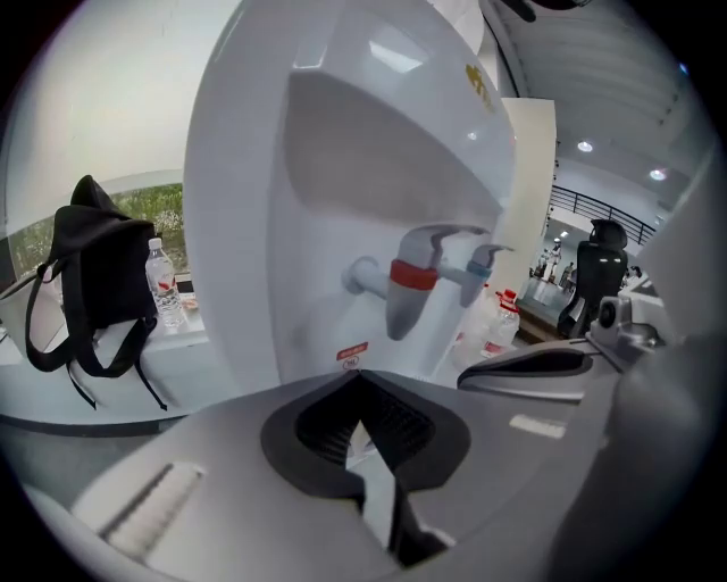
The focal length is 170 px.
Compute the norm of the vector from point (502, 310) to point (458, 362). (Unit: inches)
about 15.0 inches
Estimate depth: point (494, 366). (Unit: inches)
about 3.3 inches
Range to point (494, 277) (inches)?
about 39.5 inches
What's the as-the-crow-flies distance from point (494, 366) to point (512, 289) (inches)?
about 48.4 inches
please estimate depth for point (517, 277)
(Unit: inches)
about 34.7 inches
